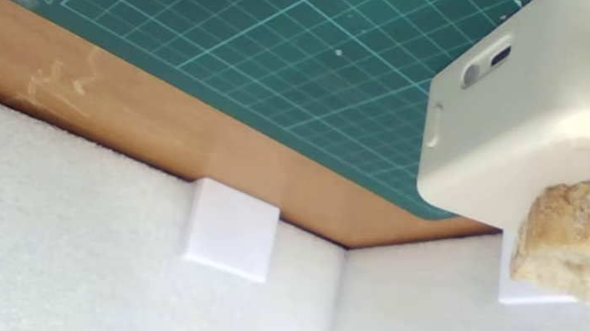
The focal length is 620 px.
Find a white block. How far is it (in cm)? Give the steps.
Position in the image: (231, 229)
Endpoints: (190, 216), (273, 243)
Size in pixels = √((273 - 190)² + (243 - 216)²) = 87 px
Physical size ≈ 7.5 cm
Depth = focal length · physical size / size in pixels = 620 · 7.5 / 87 = 53.4 cm
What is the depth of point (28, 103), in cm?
41.3
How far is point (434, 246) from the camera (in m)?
0.54
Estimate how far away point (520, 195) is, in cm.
27.1
